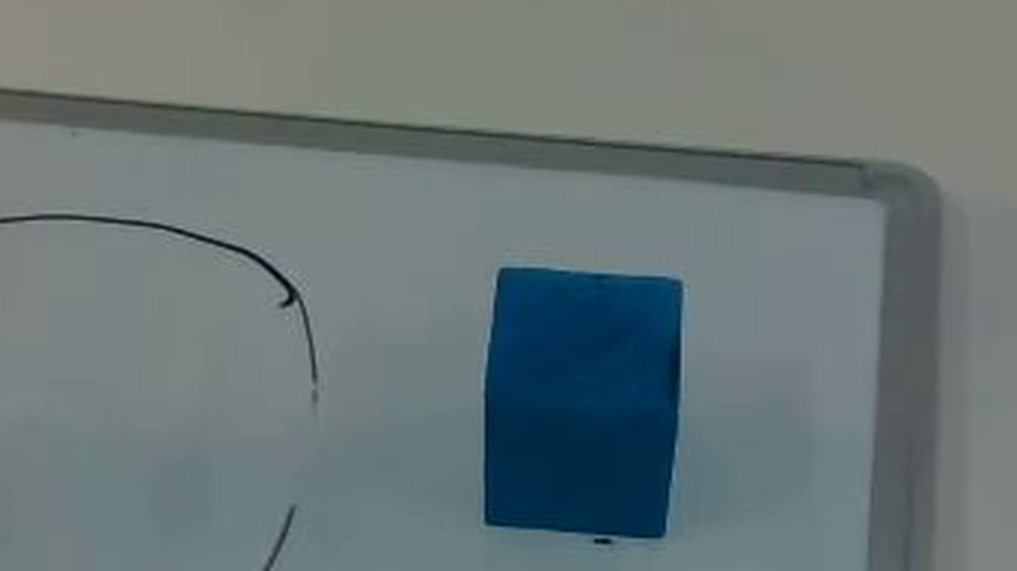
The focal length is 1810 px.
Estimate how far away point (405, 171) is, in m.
0.58
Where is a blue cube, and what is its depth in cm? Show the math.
Pixel: (584, 349)
Edge pixels: (572, 529), (591, 274)
Size in the image = √((591 - 572)² + (529 - 274)²) = 256 px
Real size ≈ 6.7 cm
Depth = focal length · real size / size in the image = 1810 · 6.7 / 256 = 47.4 cm
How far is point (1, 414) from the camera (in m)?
0.52
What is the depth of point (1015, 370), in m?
0.52
